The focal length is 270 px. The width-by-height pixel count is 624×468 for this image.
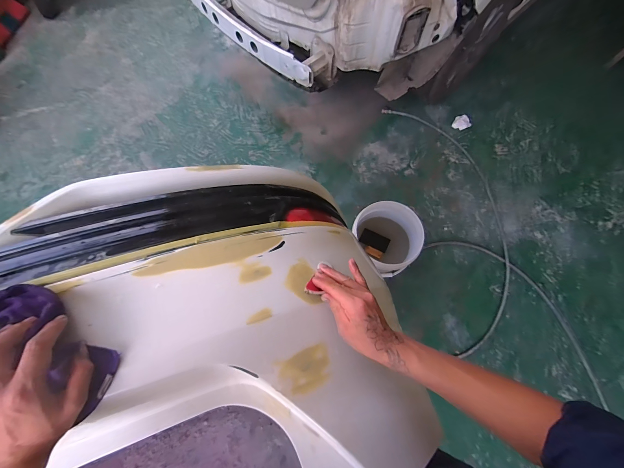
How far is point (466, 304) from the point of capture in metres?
1.33

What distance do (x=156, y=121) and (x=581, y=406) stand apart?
211.2 cm

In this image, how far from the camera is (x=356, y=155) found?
161.6cm

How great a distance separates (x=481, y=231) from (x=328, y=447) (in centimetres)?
137.9

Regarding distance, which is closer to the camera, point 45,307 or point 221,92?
point 45,307

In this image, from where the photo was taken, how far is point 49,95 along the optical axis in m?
1.78

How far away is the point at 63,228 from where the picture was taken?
41.7cm

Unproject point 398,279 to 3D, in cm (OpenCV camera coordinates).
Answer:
(45.3, 23.7, 140.4)

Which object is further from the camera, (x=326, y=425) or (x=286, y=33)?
(x=286, y=33)

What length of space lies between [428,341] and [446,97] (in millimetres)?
1415

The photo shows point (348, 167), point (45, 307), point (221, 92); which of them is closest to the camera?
point (45, 307)

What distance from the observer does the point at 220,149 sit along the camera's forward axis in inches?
64.60

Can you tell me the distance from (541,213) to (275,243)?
5.385 ft

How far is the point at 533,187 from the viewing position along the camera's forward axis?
1.46m

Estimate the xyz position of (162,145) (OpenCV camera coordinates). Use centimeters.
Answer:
(-91.8, -54.5, 165.0)

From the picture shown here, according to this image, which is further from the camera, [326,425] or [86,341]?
[326,425]

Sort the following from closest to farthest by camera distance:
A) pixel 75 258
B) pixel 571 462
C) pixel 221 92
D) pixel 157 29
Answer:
pixel 571 462, pixel 75 258, pixel 221 92, pixel 157 29

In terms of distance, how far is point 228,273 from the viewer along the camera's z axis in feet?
1.34

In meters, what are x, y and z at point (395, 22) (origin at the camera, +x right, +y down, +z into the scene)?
(0.310, -0.785, 0.999)

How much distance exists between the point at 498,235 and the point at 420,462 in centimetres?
130.9

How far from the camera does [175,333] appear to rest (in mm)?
374

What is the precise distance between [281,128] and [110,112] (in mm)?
1100

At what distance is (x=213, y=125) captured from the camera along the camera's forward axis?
1.69 meters
